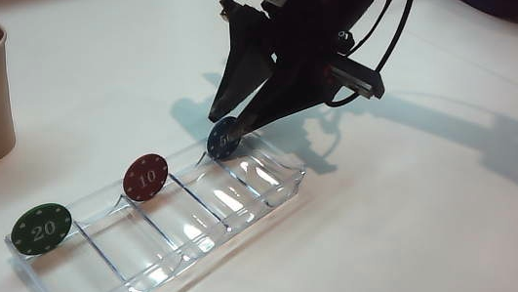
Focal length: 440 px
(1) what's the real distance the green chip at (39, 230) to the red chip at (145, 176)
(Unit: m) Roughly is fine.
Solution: approx. 0.08 metres
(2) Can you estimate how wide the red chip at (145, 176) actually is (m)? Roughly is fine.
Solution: approx. 0.04 metres
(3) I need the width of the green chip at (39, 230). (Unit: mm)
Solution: approx. 36 millimetres
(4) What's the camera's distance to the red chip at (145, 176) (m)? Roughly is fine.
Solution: approx. 0.31 metres
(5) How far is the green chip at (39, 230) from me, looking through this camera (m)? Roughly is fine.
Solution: approx. 0.27 metres
